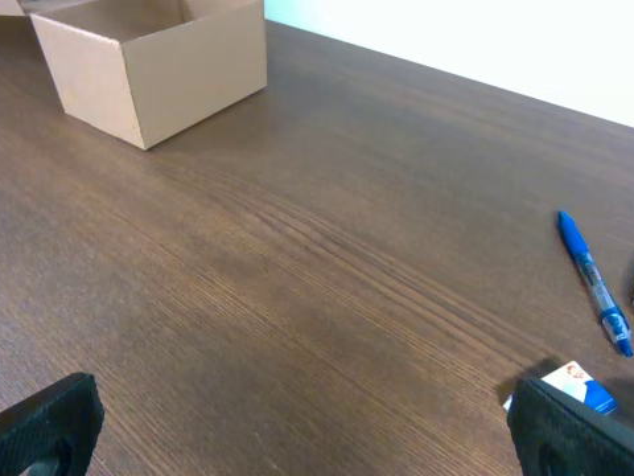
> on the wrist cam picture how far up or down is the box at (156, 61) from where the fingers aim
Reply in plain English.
To bring the jaws onto the box at (156, 61) vertically in the wrist view, the gripper should travel 5.5cm up.
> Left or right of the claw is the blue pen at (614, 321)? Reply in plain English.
The lateral correction needed for the blue pen at (614, 321) is to the right.
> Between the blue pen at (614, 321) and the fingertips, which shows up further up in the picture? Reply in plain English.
In the picture, the blue pen at (614, 321) appears further up.
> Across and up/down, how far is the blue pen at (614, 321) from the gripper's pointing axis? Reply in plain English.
Aligning the claw with the blue pen at (614, 321) in the gripper's frame takes 20.4cm right and 9.8cm down.
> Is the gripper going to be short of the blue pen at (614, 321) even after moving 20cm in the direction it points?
No
